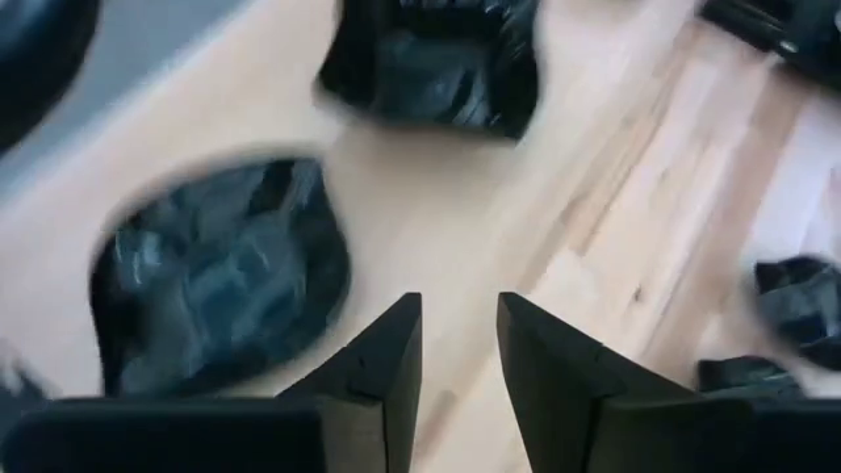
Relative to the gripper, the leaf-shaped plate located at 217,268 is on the left.
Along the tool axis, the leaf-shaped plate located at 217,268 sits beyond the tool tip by 4.1 cm.
